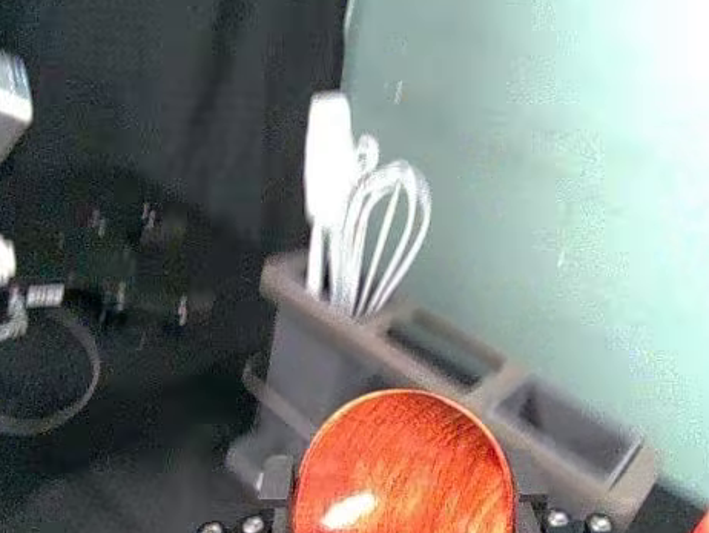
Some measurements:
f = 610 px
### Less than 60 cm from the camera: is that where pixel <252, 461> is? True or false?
True

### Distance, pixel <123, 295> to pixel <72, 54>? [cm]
49.9 cm

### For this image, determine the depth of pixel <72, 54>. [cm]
75.8 cm

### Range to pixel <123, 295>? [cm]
40.4 cm

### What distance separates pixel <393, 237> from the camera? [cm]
98.7 cm

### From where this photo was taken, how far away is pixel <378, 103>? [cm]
94.3 cm

